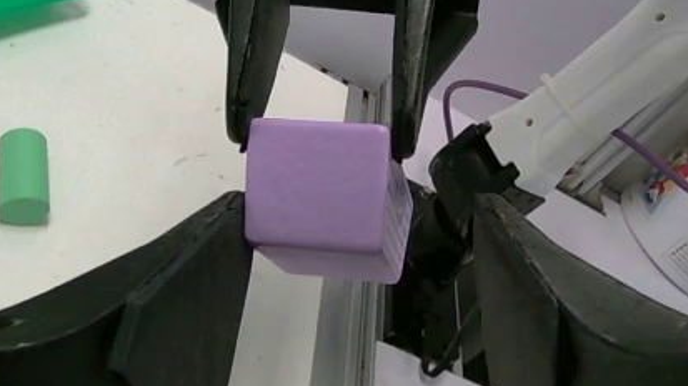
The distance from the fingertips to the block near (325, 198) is 2 centimetres.
